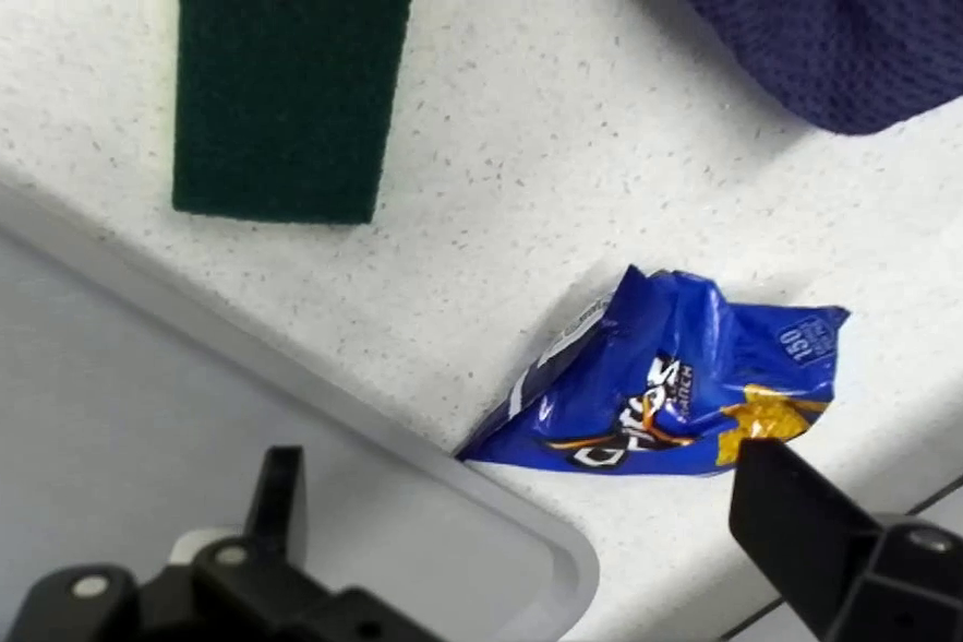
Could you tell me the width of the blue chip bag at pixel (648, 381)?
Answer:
Approximately 11.5 centimeters.
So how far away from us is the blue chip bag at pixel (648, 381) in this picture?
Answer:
Approximately 31.9 centimeters.
